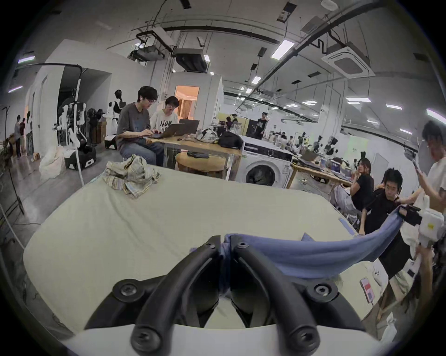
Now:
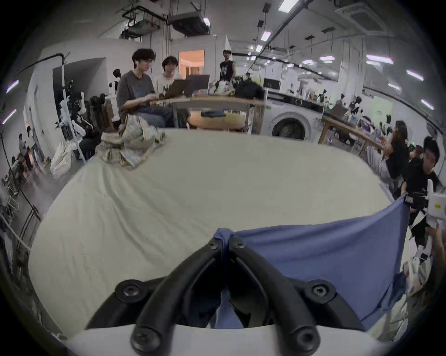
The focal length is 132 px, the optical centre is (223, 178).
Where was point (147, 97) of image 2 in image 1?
[144, 132]
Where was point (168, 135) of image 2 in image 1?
[162, 174]
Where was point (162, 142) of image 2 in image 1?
[157, 180]
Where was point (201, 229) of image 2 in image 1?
[185, 245]
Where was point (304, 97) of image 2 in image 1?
[276, 147]
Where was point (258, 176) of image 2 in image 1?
[226, 215]
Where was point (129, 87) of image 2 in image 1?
[129, 119]
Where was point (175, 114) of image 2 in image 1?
[165, 151]
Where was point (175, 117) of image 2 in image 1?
[165, 153]
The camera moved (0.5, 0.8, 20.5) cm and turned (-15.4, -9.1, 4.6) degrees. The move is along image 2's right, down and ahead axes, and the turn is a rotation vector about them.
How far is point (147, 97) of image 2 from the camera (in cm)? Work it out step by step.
Same point in image 1: (144, 132)
Lens distortion: too large to triangulate
Estimated depth ≈ 95.4 cm
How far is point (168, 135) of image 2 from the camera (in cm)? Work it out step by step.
Same point in image 1: (162, 174)
Lens distortion: too large to triangulate
Estimated depth ≈ 70.9 cm
